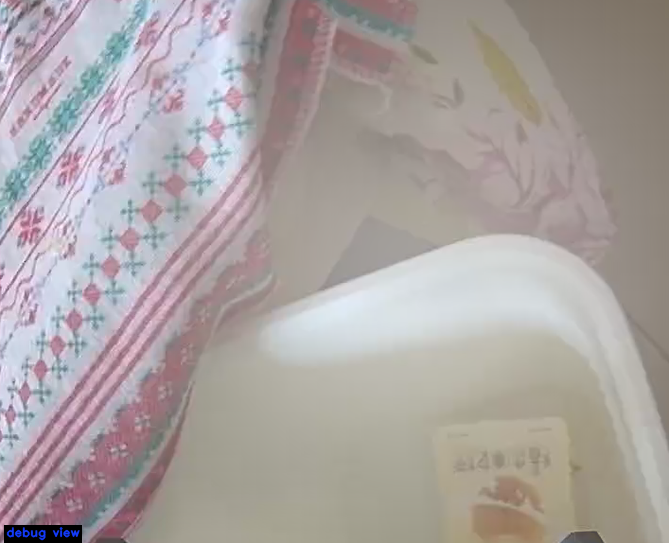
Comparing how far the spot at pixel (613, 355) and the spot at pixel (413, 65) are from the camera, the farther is the spot at pixel (413, 65).
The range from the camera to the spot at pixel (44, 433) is 22.8 cm.
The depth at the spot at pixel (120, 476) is 24.2 cm.
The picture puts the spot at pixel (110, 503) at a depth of 24.7 cm.
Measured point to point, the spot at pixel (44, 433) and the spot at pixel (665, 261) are 42.1 cm apart.
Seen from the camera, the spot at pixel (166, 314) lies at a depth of 22.3 cm.
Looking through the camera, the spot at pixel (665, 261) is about 46.9 cm away.
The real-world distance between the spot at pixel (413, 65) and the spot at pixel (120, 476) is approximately 19.3 cm.
